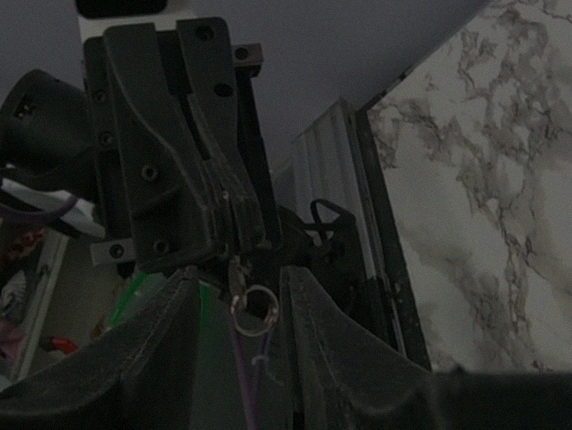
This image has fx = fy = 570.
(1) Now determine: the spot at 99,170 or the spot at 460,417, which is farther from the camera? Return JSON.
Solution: {"value": "spot at 99,170"}
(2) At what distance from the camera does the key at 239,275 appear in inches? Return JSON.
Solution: {"value_in": 6.5}
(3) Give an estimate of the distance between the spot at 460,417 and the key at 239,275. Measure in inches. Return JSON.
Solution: {"value_in": 5.3}
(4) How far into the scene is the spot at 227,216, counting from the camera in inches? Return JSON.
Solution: {"value_in": 6.2}
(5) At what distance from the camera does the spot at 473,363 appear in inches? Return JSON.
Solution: {"value_in": 15.6}
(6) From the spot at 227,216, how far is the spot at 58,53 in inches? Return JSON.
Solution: {"value_in": 22.4}
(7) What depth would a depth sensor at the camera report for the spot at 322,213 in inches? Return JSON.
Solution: {"value_in": 24.6}
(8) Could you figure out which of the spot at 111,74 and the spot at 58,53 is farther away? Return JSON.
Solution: {"value": "spot at 58,53"}
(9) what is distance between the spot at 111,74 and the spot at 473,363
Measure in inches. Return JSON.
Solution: {"value_in": 12.2}
